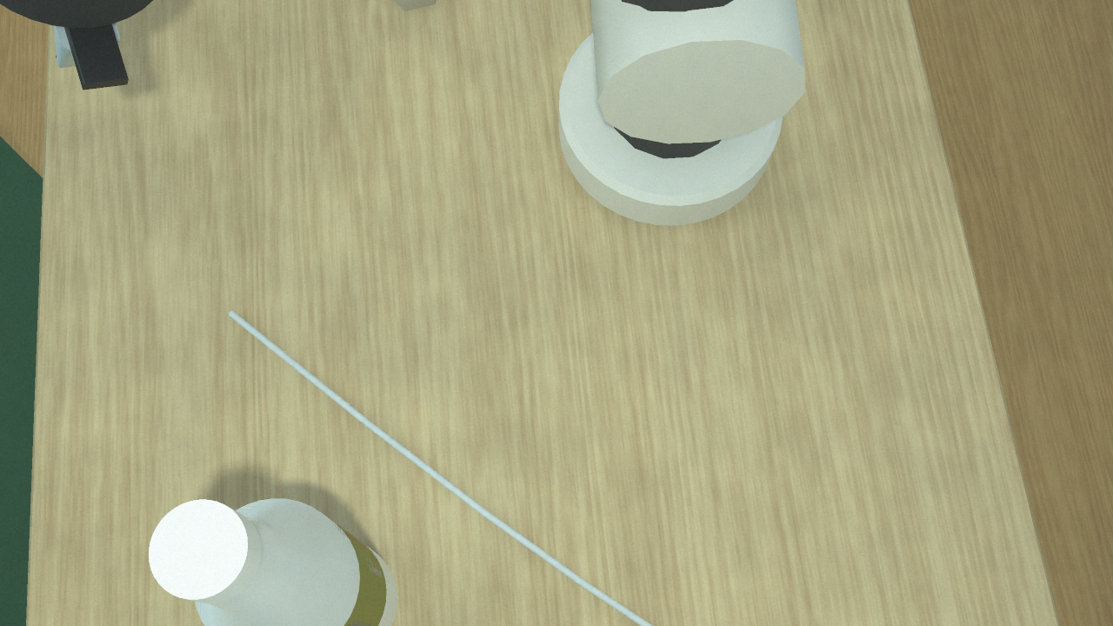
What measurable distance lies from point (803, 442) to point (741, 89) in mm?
194

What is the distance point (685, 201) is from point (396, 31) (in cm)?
20.8

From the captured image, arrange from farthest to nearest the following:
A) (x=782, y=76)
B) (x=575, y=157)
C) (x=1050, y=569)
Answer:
1. (x=1050, y=569)
2. (x=575, y=157)
3. (x=782, y=76)

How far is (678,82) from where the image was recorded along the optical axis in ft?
1.614

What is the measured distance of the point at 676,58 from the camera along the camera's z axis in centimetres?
47.3

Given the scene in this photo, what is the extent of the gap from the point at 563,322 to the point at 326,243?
13.9 cm

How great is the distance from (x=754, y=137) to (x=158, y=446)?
35.5cm

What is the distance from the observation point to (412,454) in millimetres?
580

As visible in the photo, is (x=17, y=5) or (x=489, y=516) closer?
(x=17, y=5)

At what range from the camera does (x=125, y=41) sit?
2.166 ft

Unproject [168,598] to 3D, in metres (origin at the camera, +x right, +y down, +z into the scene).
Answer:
(-0.194, 0.143, 0.560)

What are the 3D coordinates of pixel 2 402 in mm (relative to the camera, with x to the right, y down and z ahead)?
(-529, 86, 1069)

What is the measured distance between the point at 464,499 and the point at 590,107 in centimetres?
22.0

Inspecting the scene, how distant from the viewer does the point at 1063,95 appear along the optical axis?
4.658 feet

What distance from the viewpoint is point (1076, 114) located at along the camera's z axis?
141.1 centimetres

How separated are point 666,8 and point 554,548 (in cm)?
27.1

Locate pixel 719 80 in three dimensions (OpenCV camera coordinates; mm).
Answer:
(72, -102, 492)

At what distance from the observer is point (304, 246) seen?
24.39 inches

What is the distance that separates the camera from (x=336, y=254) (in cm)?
61.8

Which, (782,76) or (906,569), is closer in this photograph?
(782,76)

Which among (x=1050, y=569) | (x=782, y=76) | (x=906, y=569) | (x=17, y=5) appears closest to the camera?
(x=17, y=5)

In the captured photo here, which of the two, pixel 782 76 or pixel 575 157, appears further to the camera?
pixel 575 157

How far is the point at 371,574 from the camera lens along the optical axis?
0.483 m
